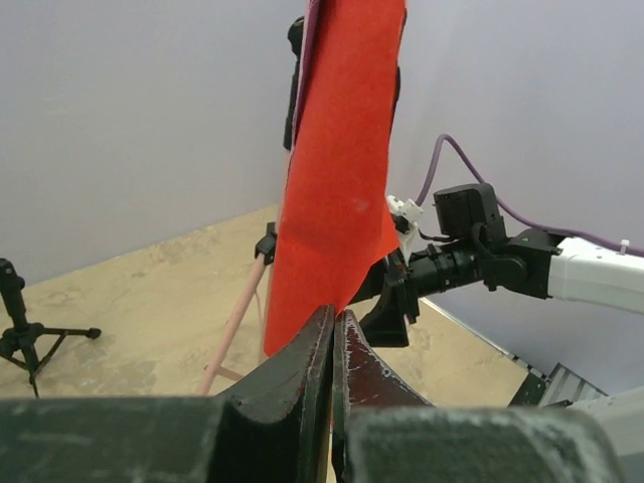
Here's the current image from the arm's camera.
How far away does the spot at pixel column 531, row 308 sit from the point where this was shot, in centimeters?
79.7 cm.
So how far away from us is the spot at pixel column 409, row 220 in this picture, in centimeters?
46.1 cm.
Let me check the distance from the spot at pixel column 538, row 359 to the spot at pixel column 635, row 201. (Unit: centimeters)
35.7 cm.
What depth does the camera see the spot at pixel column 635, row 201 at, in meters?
0.621 m.
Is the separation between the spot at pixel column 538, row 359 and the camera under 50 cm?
No.
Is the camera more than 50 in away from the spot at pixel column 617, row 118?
No.
